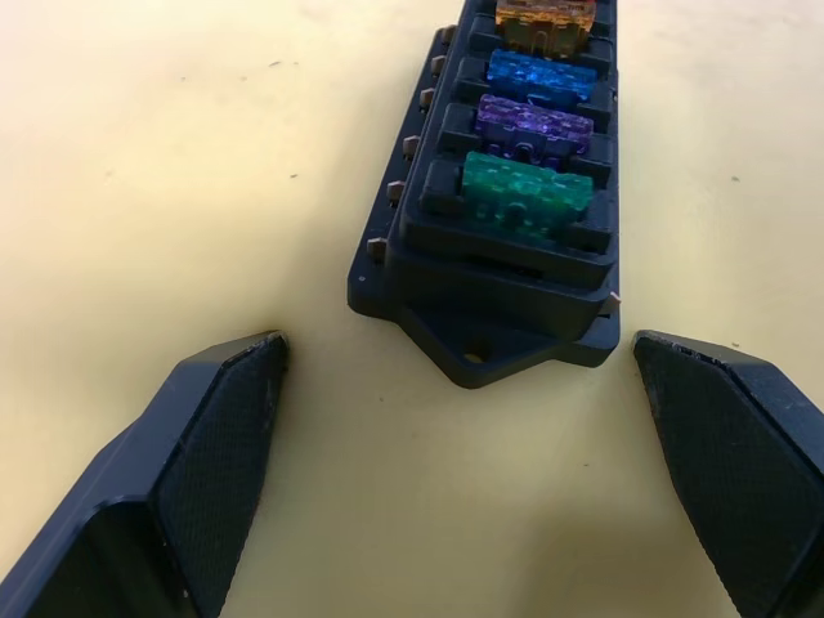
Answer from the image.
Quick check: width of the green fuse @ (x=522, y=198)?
1.2 centimetres
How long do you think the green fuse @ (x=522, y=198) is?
2.0 centimetres
